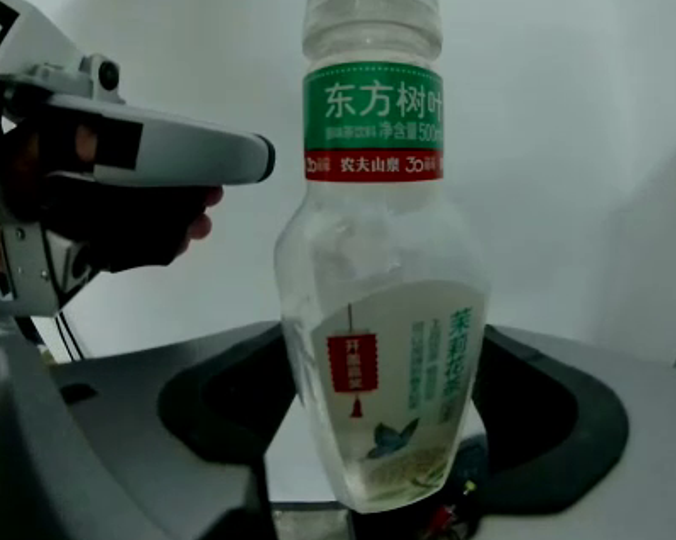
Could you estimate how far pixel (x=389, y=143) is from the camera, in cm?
around 5.1 cm
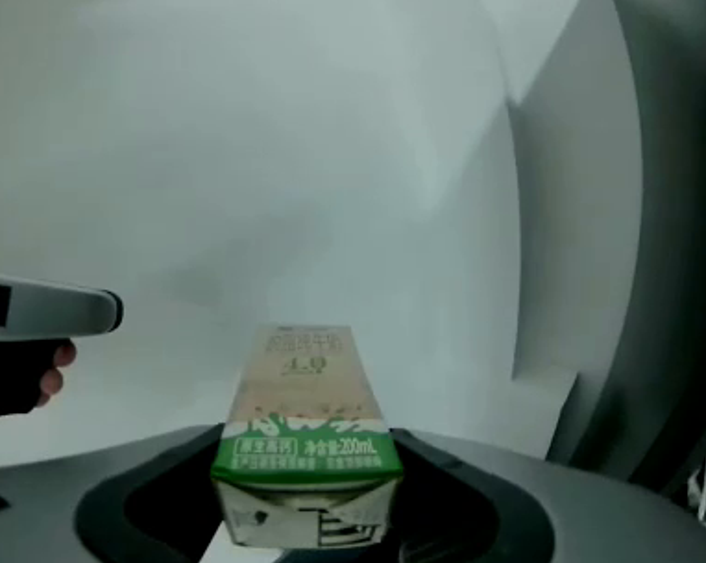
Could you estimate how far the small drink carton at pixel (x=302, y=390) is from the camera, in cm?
around 9.3 cm
